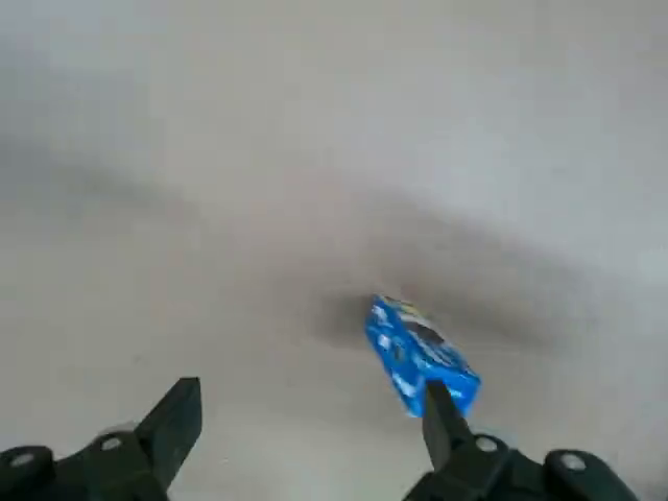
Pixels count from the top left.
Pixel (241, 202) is 0 inches above the tabletop.
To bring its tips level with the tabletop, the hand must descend 13 inches.
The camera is 18 inches above the tabletop.
